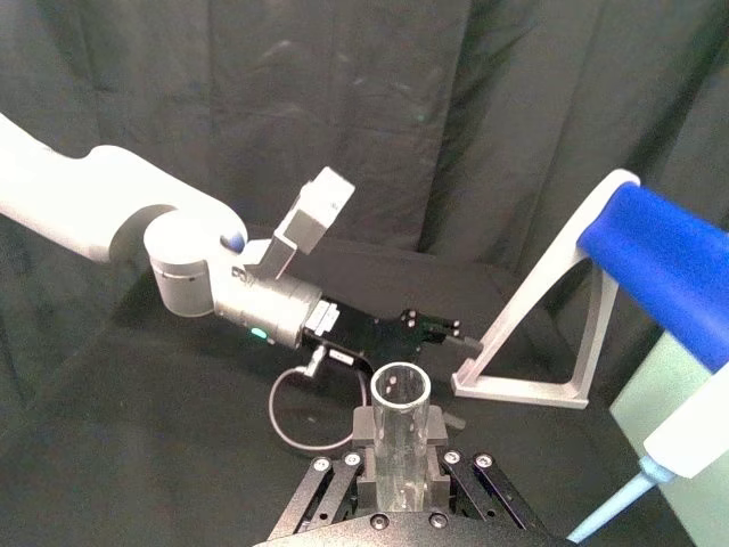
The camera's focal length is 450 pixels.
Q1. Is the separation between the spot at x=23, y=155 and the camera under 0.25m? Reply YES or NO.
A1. NO.

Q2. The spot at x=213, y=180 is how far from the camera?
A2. Roughly 0.794m from the viewpoint.

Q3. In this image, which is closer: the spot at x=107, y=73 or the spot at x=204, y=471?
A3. It's the spot at x=204, y=471.

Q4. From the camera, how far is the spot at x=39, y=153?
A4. I'd estimate 0.397m.

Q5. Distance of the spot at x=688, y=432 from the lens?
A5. The camera is 0.242m from the spot at x=688, y=432.

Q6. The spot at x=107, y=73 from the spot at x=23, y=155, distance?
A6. Approximately 0.420m.

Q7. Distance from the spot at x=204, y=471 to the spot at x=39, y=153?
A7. Roughly 0.316m.

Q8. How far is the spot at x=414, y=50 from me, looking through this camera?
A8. I'd say 0.668m.

